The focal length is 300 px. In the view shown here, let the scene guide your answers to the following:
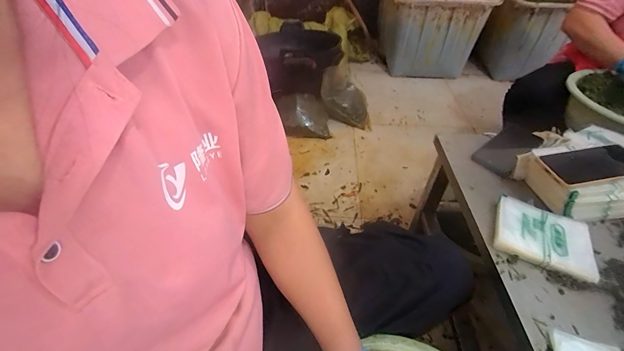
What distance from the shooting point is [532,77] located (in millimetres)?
1071

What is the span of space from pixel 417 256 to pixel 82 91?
17.33 inches

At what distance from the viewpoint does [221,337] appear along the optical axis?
31.0cm

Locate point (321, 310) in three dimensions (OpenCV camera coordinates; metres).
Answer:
(0.012, 0.173, 0.383)

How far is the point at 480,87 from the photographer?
1.92m

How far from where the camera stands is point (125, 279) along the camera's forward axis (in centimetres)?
19.7

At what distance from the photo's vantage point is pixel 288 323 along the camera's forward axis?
1.632 ft

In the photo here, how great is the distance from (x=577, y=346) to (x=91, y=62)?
0.57 metres

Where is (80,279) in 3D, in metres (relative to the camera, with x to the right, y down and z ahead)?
(-0.136, 0.061, 0.175)

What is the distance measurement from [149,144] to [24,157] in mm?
60

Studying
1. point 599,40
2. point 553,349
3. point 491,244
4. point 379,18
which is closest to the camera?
point 553,349

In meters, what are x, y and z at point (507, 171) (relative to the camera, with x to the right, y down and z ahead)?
(0.404, -0.007, 0.618)

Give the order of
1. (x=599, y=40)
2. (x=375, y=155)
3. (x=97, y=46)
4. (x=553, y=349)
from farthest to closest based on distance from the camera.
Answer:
(x=375, y=155), (x=599, y=40), (x=553, y=349), (x=97, y=46)

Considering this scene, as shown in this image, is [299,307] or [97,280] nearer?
[97,280]

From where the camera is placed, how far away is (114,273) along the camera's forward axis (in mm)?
191

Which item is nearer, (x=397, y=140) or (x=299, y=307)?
(x=299, y=307)

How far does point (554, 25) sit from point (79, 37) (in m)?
2.28

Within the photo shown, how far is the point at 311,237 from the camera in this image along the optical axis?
396 millimetres

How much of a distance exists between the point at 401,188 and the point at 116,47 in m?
1.20

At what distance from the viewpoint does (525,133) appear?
1035 mm

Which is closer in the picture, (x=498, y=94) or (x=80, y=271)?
(x=80, y=271)

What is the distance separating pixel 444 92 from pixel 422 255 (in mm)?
1719

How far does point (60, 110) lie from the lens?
0.493 feet
